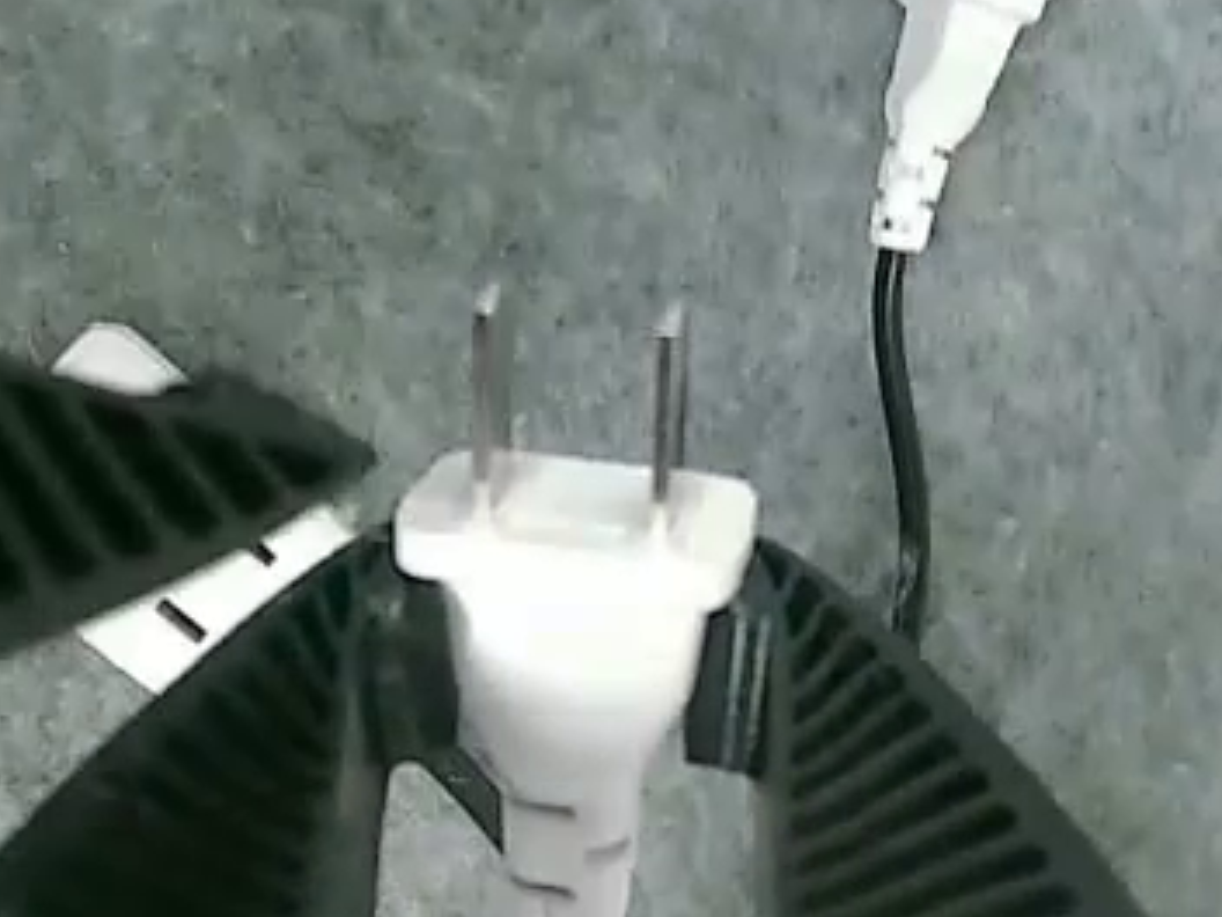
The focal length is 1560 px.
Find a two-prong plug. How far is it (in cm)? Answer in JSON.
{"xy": [574, 554], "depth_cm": 12.2}
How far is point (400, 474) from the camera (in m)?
0.211
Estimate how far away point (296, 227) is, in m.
0.207
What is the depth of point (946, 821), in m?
0.096
